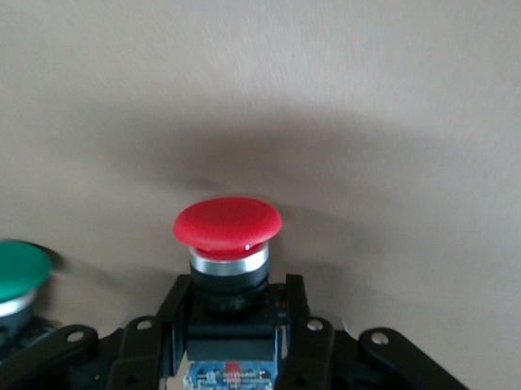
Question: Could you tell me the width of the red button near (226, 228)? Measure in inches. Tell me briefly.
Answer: Close to 1.5 in.

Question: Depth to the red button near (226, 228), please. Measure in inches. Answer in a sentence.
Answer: Its depth is about 5.0 in.

